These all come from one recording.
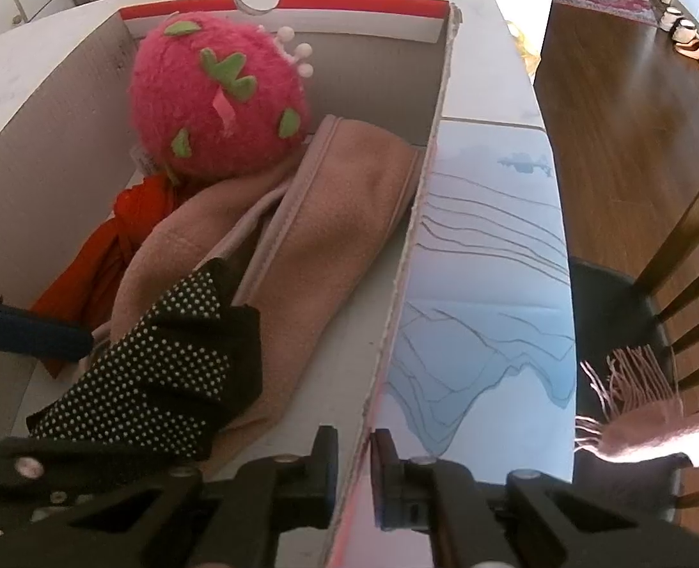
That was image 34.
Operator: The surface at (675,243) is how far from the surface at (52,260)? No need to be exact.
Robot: approx. 0.72 m
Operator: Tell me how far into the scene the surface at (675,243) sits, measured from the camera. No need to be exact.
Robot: approx. 0.57 m
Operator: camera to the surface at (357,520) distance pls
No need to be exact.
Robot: approx. 0.20 m
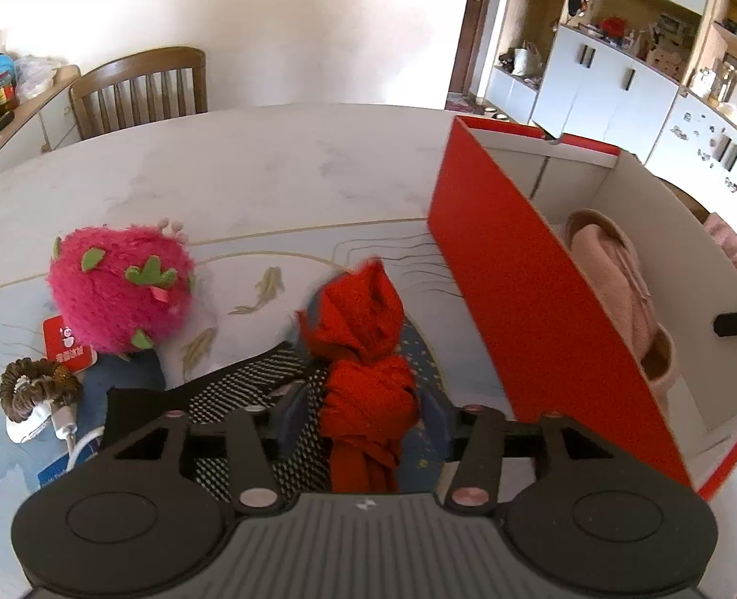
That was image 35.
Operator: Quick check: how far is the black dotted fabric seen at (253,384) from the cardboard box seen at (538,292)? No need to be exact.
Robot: approx. 0.18 m
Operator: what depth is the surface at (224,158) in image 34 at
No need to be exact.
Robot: approx. 0.23 m
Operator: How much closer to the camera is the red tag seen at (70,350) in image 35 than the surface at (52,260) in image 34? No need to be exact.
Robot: 0.05 m
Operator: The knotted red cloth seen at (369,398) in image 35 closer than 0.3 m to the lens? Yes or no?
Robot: yes
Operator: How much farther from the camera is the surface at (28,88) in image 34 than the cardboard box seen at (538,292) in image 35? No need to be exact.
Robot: 0.26 m
